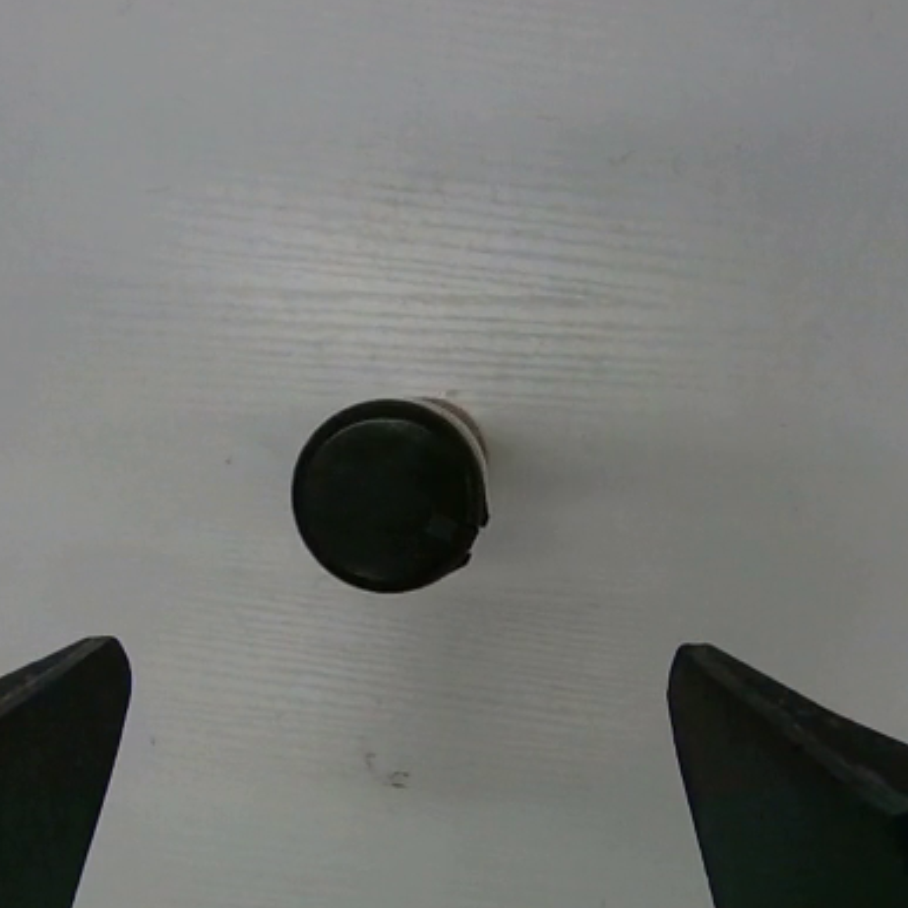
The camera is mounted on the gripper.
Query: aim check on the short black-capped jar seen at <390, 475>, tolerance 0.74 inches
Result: Yes.
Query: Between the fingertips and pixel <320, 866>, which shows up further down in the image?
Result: Pixel <320, 866>.
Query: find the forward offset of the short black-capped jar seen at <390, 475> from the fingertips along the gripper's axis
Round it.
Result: Roughly 0.05 metres.
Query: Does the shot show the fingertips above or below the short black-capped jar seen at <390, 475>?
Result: Below.
